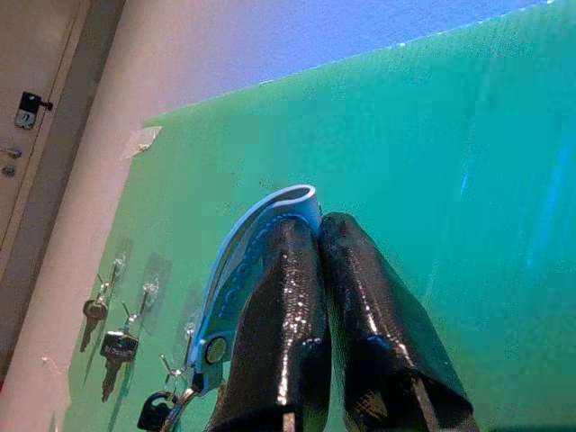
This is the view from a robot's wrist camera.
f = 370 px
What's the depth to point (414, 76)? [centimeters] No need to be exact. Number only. 13
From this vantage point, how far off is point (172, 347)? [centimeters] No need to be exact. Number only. 22
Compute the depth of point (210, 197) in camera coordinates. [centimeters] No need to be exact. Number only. 24
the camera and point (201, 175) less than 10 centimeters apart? no
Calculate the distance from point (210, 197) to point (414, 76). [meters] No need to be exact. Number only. 0.15
